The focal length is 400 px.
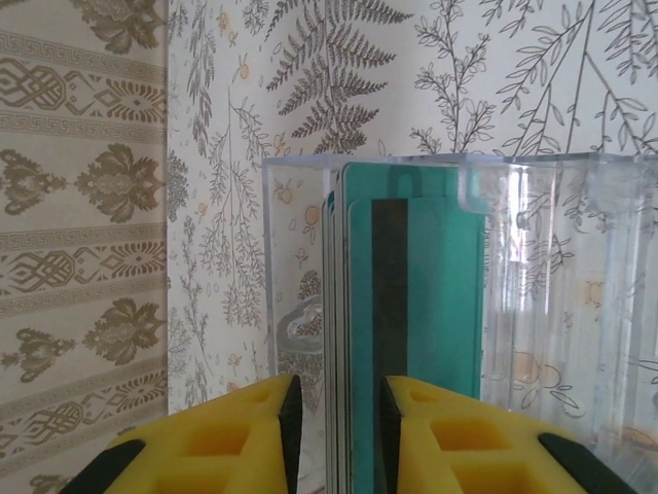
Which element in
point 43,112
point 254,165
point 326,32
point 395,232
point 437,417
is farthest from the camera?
point 43,112

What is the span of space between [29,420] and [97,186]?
20.8cm

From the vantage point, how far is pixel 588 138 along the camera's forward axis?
141mm

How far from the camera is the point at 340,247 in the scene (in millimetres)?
93

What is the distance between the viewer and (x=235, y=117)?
0.892 ft

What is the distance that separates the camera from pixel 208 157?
0.979ft

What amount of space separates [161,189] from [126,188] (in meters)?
0.033

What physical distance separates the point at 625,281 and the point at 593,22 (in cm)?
9.0

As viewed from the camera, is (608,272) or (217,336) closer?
(608,272)

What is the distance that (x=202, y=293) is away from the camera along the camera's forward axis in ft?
1.066

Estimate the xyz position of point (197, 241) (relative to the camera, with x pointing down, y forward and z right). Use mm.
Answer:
(-5, 321, -108)

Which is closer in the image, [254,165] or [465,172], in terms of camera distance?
[465,172]

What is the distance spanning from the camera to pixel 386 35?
0.624 feet

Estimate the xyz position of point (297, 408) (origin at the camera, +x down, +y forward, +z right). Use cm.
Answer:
(3.6, 9.1, -0.8)

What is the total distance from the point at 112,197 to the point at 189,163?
0.090 m

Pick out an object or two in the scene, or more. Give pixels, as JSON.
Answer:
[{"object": "clear tray", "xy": [555, 310]}]

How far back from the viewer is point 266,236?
26.4 centimetres

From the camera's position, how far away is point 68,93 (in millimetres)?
309
